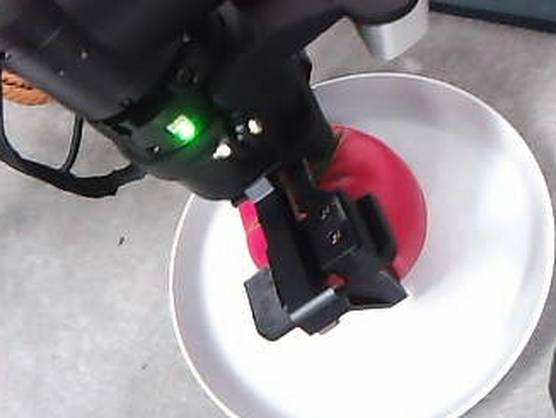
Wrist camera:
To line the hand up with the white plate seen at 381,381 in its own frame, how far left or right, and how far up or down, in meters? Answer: 0.049 right and 0.129 down
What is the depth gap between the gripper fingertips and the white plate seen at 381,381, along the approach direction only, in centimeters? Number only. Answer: 17.8
